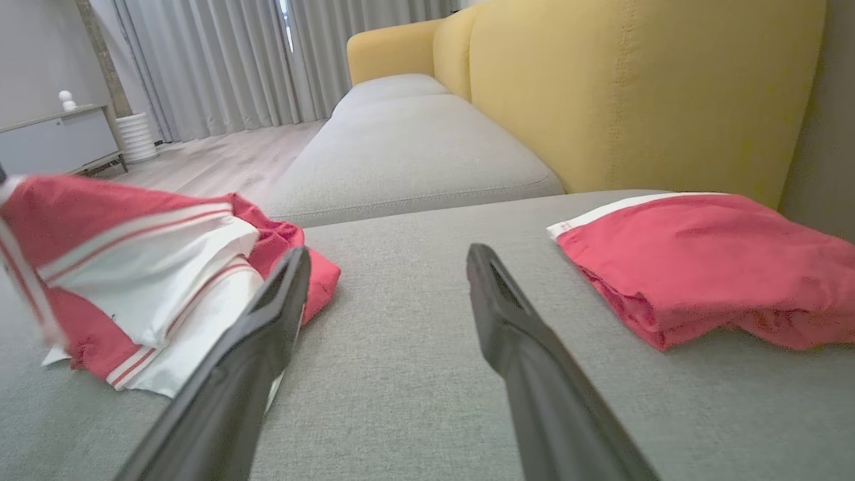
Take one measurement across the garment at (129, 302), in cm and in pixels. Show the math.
Actual span ≈ 15.0 cm
Opposite edges: (120, 389), (142, 189)
Span in the image = sqrt((142 - 120)^2 + (389 - 189)^2) = 201 px
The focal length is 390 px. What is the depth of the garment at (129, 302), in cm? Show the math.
Depth = focal length * actual span / span in the image = 390 * 15.0 / 201 = 29.1 cm
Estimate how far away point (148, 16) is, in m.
3.349
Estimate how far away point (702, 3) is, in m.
0.473
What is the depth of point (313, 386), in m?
0.243
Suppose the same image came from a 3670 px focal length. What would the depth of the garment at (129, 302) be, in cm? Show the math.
Depth = focal length * actual span / span in the image = 3670 * 15.0 / 201 = 273.9 cm
